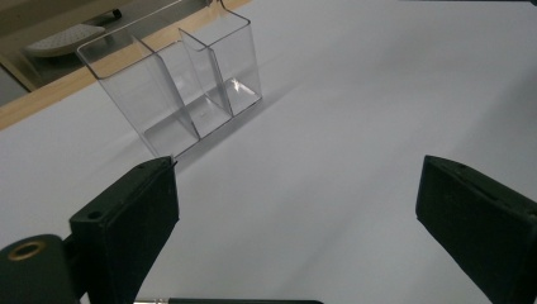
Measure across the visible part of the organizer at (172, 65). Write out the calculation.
Physical size ≈ 12.9 cm
Edges: (119, 108), (247, 19)
Apparent size = √((247 − 119)² + (108 − 19)²) = 156 px
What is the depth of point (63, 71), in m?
1.537
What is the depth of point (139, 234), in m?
0.072
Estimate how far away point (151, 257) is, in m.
0.079
